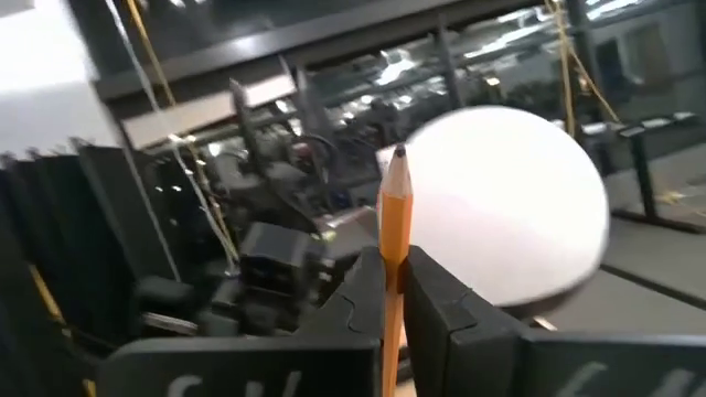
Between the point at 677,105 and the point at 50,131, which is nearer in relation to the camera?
the point at 50,131

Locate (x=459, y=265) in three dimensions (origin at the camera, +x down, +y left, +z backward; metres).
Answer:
(0.053, -0.080, -0.290)

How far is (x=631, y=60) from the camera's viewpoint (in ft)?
11.12

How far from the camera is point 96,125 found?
2.56 m

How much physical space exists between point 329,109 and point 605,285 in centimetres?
245.3

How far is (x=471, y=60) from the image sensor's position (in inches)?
131.72

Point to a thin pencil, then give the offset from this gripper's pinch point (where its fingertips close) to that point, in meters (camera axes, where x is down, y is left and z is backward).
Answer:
[394,238], offset (-0.008, 0.002, 0.016)

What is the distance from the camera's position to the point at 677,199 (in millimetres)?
3033

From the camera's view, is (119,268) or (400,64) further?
(400,64)

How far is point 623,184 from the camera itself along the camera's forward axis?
356.0 centimetres

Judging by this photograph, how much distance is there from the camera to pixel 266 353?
0.116 feet

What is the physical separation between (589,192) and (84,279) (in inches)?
101.67

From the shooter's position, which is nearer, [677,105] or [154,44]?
[154,44]

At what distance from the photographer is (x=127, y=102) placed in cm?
274.5

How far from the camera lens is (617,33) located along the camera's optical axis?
132.01 inches

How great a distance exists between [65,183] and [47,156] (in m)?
0.18

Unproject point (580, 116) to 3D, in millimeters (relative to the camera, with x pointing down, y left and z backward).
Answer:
(-812, -2166, -3505)

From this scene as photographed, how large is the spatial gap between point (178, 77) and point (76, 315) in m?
1.77
